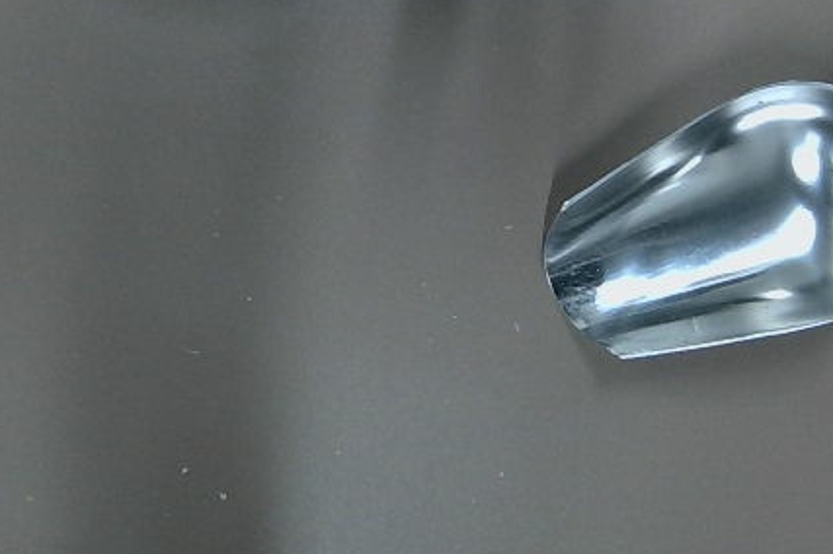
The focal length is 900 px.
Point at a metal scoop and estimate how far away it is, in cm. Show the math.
Pixel: (771, 219)
Opposite edges: (772, 87), (816, 325)
Span in the image = √((816 - 772)² + (325 - 87)²) = 242 px
Real span ≈ 9.9 cm
Depth = focal length × real span / span in the image = 900 × 9.9 / 242 = 36.8 cm
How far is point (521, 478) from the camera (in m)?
0.384
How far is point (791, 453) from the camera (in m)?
0.392
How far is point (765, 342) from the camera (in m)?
0.392
